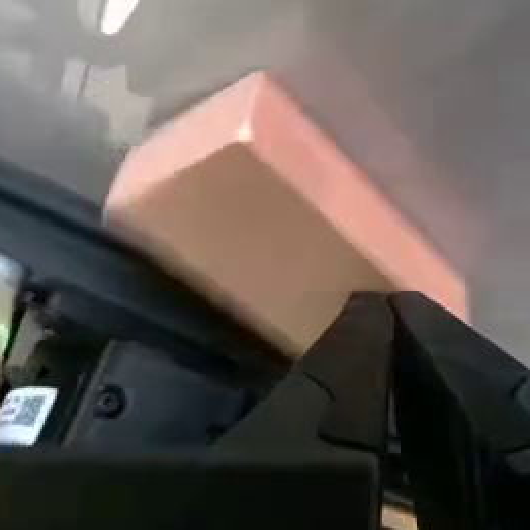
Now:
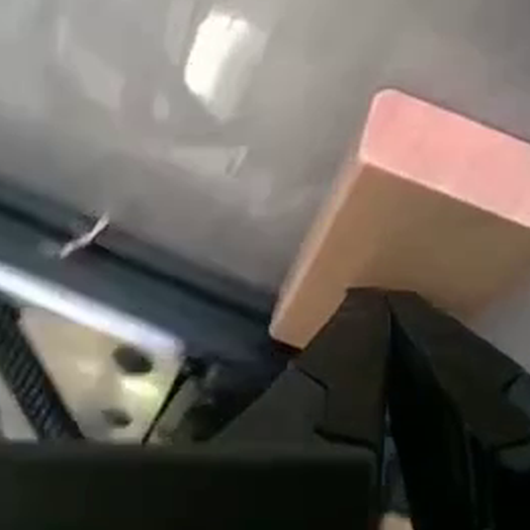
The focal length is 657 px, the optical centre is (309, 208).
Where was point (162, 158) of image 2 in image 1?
out of view
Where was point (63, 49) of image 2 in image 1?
out of view
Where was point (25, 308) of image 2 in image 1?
out of view
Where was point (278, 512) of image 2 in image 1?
on the gripper
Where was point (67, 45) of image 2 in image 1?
out of view
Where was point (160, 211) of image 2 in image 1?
out of view
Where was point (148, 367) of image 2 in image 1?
out of view
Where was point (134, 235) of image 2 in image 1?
out of view
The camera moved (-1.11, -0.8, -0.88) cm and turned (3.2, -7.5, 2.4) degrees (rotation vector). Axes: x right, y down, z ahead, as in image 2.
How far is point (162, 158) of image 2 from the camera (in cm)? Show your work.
Same point in image 1: out of view, so can't triangulate
Depth by eye ~ 12.2 cm
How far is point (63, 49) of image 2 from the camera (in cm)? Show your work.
Same point in image 1: out of view, so can't triangulate
Depth by eye ~ 10.6 cm
